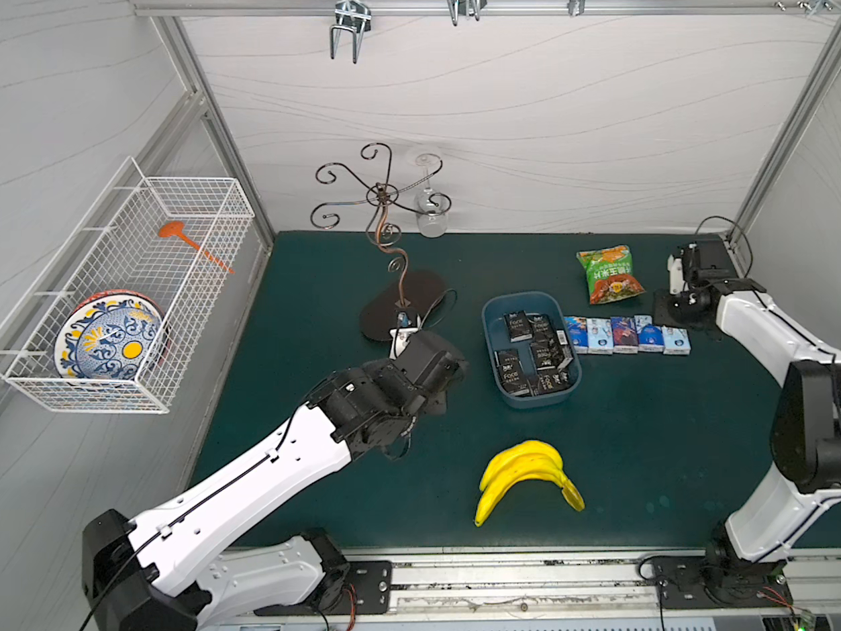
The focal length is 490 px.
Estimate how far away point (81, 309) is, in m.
0.61
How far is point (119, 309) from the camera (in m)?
0.62
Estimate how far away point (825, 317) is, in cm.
80.5
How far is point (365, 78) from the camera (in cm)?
93.7
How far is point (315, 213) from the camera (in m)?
0.81
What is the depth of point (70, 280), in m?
0.63
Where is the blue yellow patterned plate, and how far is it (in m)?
(113, 334), 0.637 m
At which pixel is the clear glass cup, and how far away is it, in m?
(431, 222), 1.014 m
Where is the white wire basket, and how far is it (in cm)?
(118, 312), 62.9 cm
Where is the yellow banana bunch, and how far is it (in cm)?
(531, 458), 82.1 cm
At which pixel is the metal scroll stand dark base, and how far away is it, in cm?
(415, 299), 108.9 cm
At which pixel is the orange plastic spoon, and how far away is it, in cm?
(174, 227), 79.7 cm
